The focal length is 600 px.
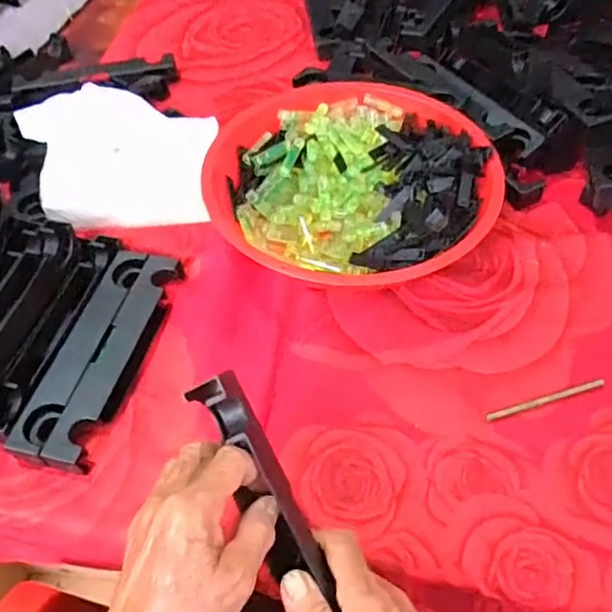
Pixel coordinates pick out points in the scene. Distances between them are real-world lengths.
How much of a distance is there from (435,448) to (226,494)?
18.9cm

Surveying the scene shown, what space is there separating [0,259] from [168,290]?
14.2cm

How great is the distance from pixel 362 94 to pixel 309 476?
0.372m

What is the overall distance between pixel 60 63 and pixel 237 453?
0.661m

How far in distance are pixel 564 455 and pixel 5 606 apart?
41.1 centimetres

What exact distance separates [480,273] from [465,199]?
70 mm

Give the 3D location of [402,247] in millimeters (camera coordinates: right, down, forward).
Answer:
(78, -47, 490)

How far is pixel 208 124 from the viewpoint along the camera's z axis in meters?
0.592

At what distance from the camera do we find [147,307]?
1.642ft

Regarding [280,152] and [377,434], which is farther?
[280,152]

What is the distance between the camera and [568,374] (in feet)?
1.571

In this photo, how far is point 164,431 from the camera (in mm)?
456

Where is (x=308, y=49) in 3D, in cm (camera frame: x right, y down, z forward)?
(0.3, -33.0, 77.6)

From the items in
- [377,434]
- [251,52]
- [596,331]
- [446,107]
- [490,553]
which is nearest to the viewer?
[490,553]

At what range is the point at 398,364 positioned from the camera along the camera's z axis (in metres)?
0.477

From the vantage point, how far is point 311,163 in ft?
1.788

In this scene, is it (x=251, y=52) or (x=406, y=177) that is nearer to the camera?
(x=406, y=177)

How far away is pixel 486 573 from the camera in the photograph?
15.50 inches

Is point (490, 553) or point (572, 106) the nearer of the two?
point (490, 553)

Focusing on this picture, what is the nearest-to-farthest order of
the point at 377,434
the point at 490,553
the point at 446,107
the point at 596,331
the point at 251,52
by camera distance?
the point at 490,553 < the point at 377,434 < the point at 596,331 < the point at 446,107 < the point at 251,52

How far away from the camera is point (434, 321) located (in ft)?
1.633

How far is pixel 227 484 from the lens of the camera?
310mm

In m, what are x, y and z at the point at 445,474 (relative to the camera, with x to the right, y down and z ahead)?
(0.099, 0.120, 0.428)
